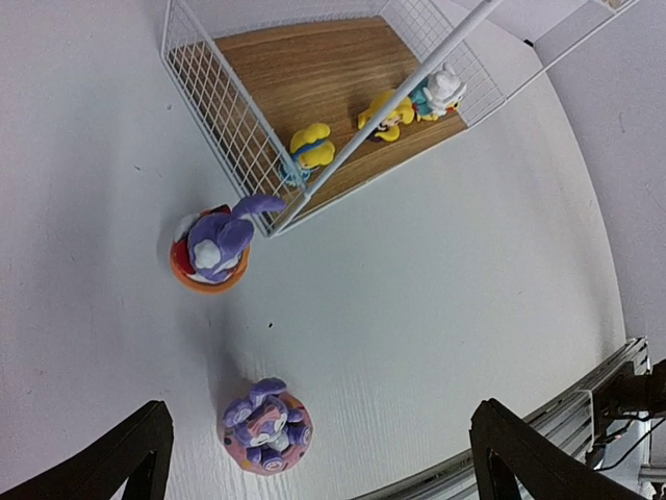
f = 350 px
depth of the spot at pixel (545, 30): 66 cm
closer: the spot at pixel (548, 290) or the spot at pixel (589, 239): the spot at pixel (548, 290)
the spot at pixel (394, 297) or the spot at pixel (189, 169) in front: the spot at pixel (189, 169)
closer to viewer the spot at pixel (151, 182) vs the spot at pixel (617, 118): the spot at pixel (151, 182)
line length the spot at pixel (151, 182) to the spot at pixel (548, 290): 47 cm
